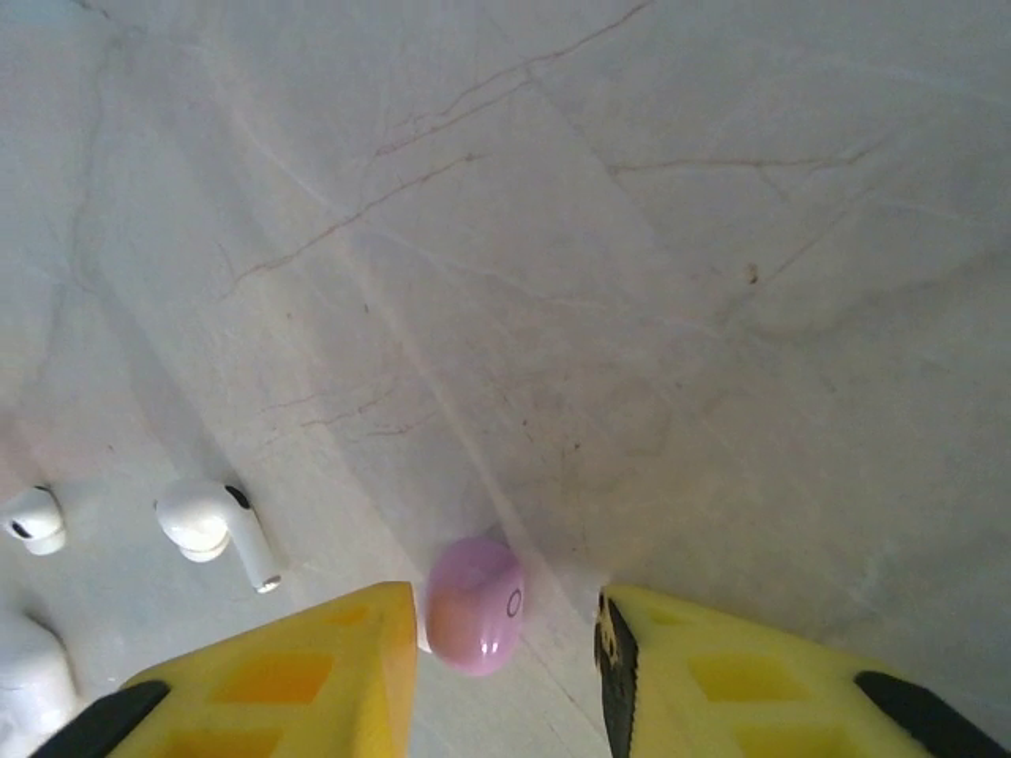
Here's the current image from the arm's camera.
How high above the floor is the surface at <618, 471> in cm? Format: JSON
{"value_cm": 0.0}
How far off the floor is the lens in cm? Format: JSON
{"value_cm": 7.5}
